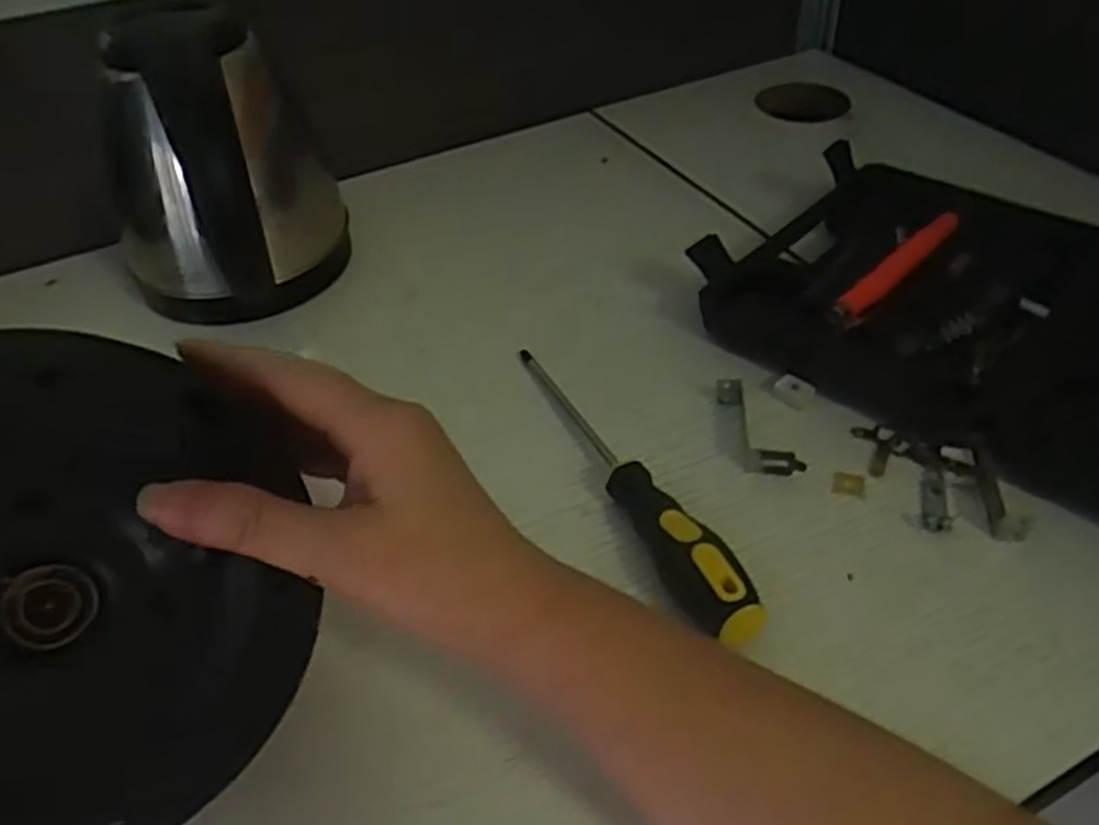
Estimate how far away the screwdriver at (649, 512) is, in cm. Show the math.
Edge pixels: (529, 351), (724, 643)
Actual size across the line of sight ≈ 17.2 cm
Size in pixels = √((724 - 529)² + (643 - 351)²) = 351 px
Focal length ≈ 870 px
Depth = focal length · actual size / size in pixels = 870 · 17.2 / 351 = 42.6 cm
